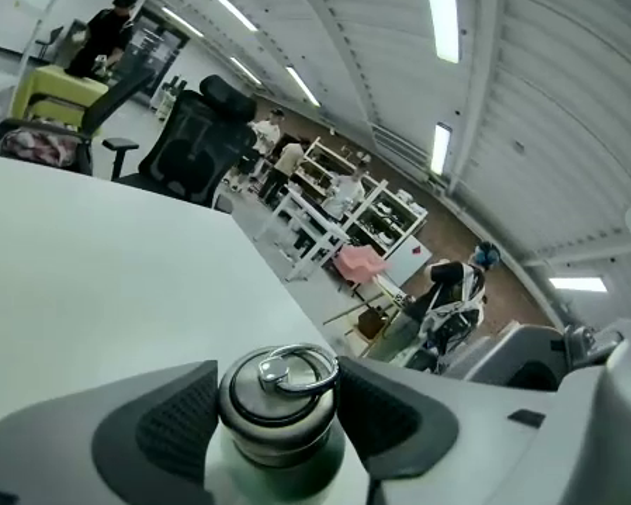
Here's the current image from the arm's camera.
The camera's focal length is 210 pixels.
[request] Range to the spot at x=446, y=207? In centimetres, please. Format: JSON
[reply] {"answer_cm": 409.2}
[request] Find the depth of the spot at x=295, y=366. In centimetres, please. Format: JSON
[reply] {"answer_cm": 9.9}
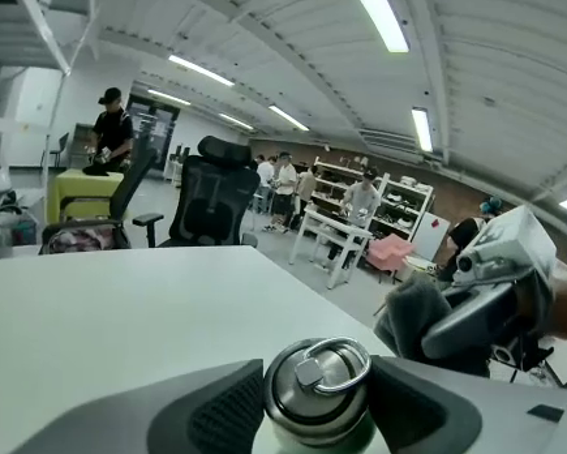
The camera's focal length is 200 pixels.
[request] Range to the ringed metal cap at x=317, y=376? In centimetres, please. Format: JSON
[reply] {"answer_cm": 6.6}
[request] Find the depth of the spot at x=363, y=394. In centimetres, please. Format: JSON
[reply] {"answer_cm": 6.2}
